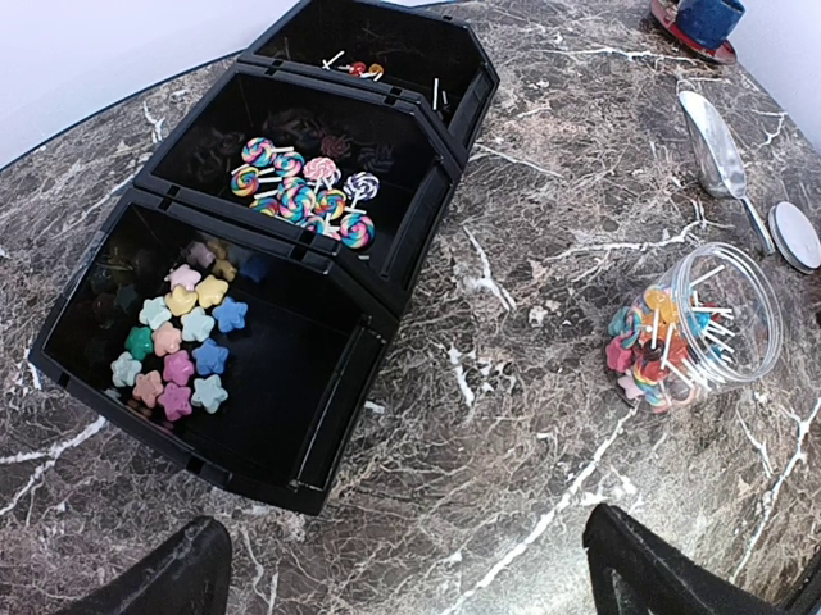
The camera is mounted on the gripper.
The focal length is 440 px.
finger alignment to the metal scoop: right 29.6 centimeters, then up 7.0 centimeters
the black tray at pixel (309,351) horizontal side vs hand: left
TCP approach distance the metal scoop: 28.1 centimeters
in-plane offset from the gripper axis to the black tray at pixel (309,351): left 6.0 centimeters, then down 4.8 centimeters
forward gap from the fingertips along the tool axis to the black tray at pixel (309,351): 17.5 centimeters
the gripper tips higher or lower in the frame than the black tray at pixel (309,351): lower
